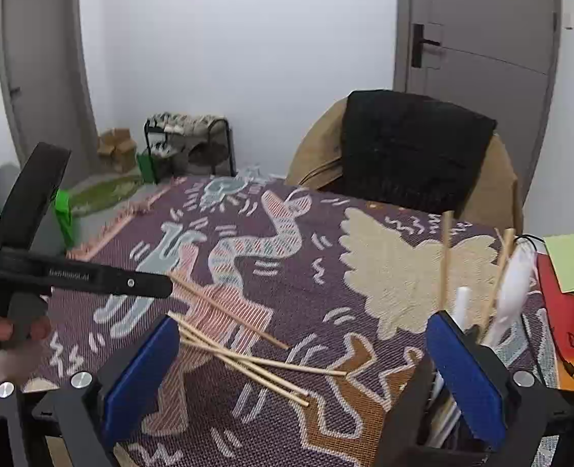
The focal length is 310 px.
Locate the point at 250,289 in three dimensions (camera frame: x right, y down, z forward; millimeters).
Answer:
(-46, 69, 383)

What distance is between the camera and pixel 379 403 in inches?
9.96

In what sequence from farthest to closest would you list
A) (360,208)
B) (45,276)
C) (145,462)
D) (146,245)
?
(360,208) → (146,245) → (145,462) → (45,276)

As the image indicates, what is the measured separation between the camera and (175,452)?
0.215 meters

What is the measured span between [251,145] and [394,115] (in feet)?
4.935

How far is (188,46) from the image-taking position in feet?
5.603

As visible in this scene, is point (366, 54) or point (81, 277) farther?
point (366, 54)

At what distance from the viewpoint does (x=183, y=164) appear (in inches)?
83.95

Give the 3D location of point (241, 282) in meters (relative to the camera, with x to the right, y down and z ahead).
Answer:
(-0.058, 0.062, 0.393)

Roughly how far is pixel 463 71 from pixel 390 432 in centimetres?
162.1

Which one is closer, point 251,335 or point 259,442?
point 259,442

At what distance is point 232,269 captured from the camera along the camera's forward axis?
0.410 meters

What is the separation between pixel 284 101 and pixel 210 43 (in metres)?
0.621

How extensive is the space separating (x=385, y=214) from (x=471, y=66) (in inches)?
50.72

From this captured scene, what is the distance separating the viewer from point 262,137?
1.907m

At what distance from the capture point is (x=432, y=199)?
1.731 feet

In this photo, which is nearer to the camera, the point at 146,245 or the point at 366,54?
the point at 146,245

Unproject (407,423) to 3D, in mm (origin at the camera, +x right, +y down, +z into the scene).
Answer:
(71, 115, 154)

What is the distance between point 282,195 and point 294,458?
1.444 ft

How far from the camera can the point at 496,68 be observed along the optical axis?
3.746 ft

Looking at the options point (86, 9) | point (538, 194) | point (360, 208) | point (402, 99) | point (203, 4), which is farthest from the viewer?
point (86, 9)

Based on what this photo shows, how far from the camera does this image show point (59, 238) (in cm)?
139.3

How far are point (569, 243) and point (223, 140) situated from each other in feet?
6.287
